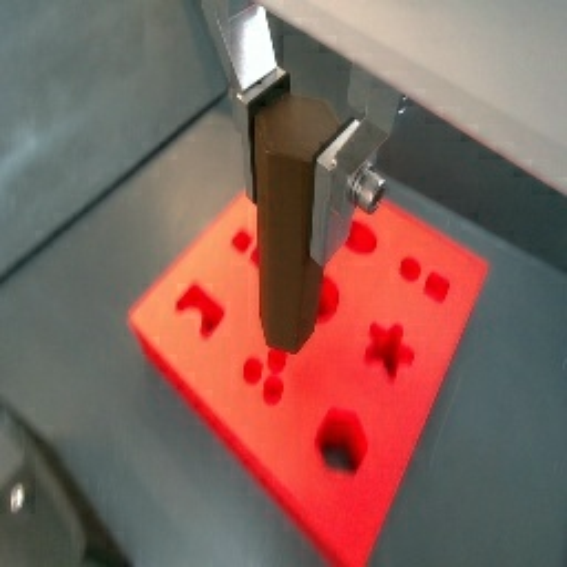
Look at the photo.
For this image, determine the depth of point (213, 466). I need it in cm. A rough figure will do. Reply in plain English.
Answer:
Point (213, 466) has a depth from the camera of 28 cm.
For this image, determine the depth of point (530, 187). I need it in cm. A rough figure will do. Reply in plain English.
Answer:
Point (530, 187) has a depth from the camera of 35 cm.
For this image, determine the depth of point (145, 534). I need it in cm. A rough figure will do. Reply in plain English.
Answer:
Point (145, 534) has a depth from the camera of 26 cm.
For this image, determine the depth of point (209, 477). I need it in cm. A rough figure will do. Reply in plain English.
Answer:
Point (209, 477) has a depth from the camera of 28 cm.
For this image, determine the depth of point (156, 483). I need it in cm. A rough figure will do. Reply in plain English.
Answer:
Point (156, 483) has a depth from the camera of 28 cm.
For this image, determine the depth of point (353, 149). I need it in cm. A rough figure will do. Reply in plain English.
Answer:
Point (353, 149) has a depth from the camera of 11 cm.
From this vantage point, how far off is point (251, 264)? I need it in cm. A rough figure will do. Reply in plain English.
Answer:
Point (251, 264) sits 32 cm from the camera.
